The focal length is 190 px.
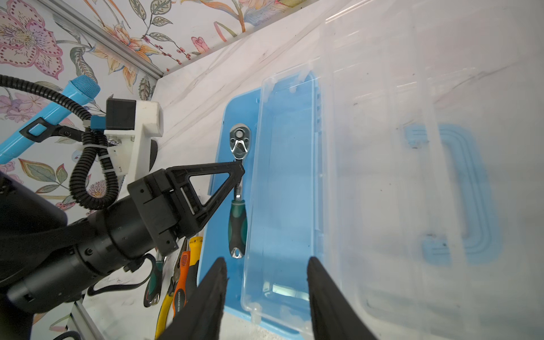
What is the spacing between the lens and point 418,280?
0.594 feet

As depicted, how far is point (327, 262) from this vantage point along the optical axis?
0.559 feet

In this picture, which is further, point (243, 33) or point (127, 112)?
point (243, 33)

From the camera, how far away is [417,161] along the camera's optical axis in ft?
0.683

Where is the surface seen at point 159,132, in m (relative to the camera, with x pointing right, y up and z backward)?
(-0.112, 0.029, -0.203)

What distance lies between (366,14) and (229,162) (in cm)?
30.7

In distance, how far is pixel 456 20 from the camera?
22.7 cm

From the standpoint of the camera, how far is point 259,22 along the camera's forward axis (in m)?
0.481

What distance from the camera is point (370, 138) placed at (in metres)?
0.241

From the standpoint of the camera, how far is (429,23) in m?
0.243

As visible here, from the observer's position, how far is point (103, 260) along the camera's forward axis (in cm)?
16.3

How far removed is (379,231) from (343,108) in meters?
0.157

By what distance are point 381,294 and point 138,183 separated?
0.251 metres

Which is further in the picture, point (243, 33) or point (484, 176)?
point (243, 33)

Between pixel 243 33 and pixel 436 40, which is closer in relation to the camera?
pixel 436 40

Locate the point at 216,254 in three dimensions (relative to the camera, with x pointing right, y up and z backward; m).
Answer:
(-0.066, -0.121, -0.264)

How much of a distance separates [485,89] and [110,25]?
0.862 metres
